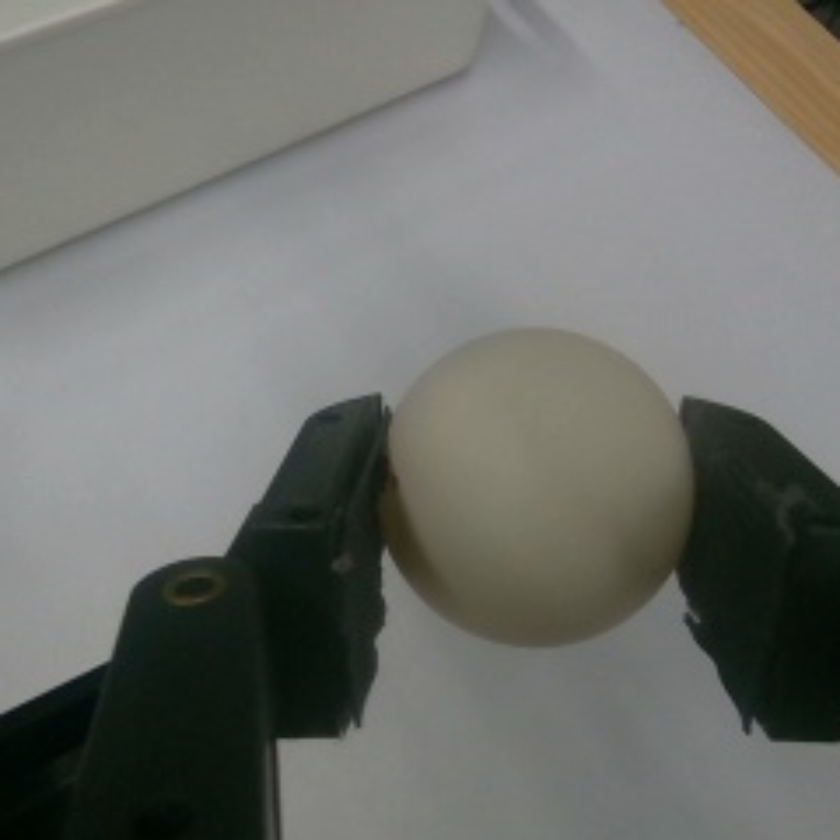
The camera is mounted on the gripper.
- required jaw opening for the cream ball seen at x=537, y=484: 3.6 cm
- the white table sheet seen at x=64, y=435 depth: 25.9 cm
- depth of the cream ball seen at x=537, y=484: 8.8 cm
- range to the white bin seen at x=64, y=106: 23.0 cm
